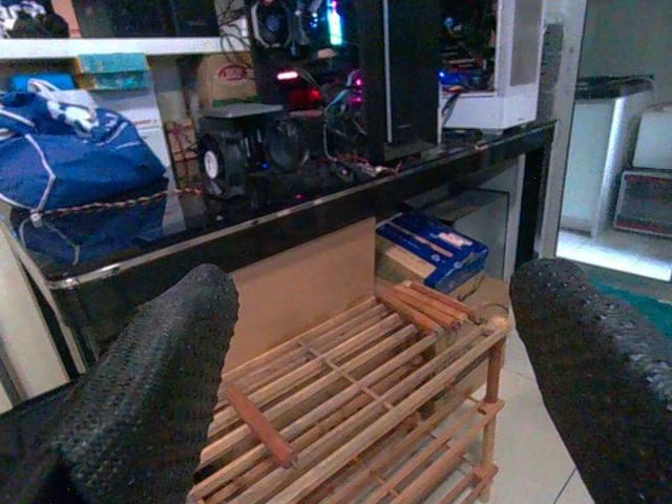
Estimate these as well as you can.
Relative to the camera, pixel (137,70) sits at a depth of 95.1 cm.
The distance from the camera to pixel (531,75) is 114.0 cm.
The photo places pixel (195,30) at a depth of 107.4 cm.
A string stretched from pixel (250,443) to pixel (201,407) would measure 56.8 cm.
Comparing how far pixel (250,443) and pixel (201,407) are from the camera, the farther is pixel (250,443).
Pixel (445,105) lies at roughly 120.0 cm from the camera.
